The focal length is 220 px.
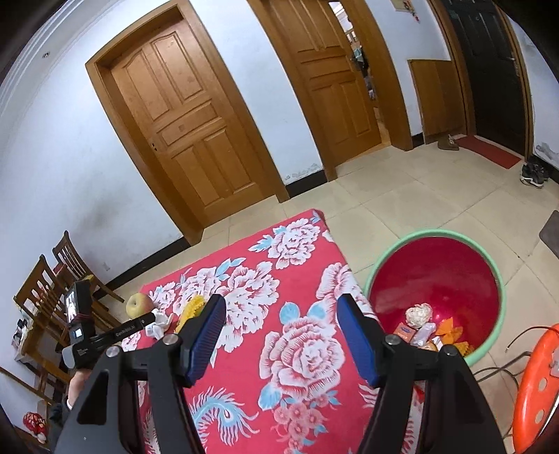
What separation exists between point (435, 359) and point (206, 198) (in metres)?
1.989

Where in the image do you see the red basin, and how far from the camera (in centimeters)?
[436, 279], 35.7 centimeters

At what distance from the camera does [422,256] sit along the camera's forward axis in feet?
1.100

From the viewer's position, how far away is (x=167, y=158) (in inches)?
61.69

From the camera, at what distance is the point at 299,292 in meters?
0.325

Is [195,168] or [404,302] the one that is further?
[195,168]

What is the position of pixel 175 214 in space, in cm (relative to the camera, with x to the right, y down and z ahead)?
(-88.5, -24.1, 165.7)

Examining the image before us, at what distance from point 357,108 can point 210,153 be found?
1.461m

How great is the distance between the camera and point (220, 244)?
5.519ft

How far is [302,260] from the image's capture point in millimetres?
376

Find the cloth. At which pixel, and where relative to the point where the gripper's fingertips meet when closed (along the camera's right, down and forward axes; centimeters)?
[296,349], offset (2.0, 10.2, 12.5)

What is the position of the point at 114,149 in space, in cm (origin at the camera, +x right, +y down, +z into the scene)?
(-132.4, -74.8, 121.5)

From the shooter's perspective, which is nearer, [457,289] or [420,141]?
[457,289]

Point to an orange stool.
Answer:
[538,383]

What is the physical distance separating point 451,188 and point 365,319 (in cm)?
155.3

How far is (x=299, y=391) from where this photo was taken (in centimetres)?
20.8

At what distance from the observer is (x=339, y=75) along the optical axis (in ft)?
4.850

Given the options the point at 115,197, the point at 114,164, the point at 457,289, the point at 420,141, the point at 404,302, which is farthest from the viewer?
the point at 420,141

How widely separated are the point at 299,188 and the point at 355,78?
1.284 m

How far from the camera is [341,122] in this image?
1.731 meters
